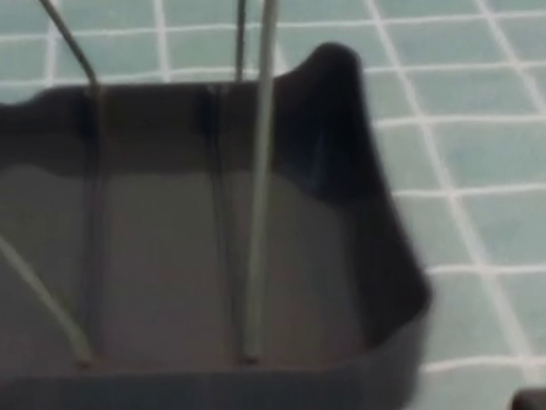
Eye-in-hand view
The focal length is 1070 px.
Which has the larger distance to the camera, the spot at pixel (321, 382) or the spot at pixel (279, 189)? Answer: The spot at pixel (279, 189) is further away.
Let me check the distance from the spot at pixel (461, 107) to the spot at pixel (390, 146). Answer: About 4.2 centimeters.
Tell me the distance between the spot at pixel (321, 382) and the spot at pixel (304, 181). Answer: About 11.4 centimeters, straight-line.
the camera and the spot at pixel (275, 165) less than 20 centimeters apart? Answer: no
From where this photo was taken, how far away is the spot at pixel (390, 146)? Answer: Around 43.9 centimeters.
